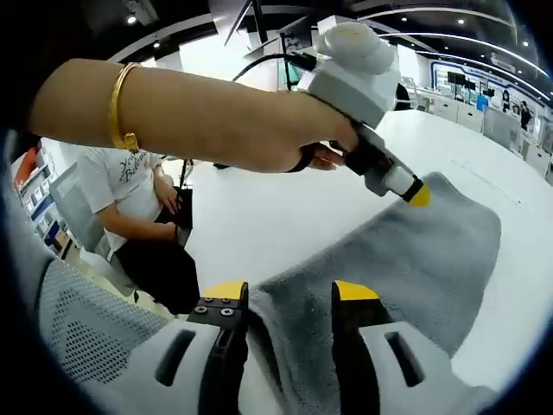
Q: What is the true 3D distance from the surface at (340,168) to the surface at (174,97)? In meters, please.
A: I'd say 0.330 meters.
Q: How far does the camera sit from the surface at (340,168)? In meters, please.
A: Roughly 0.356 meters from the viewpoint.
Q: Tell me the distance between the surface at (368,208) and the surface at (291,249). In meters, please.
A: Just about 0.129 meters.
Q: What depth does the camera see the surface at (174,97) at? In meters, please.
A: I'd say 0.075 meters.
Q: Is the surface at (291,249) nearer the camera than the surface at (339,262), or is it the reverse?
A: Looks like the surface at (339,262).
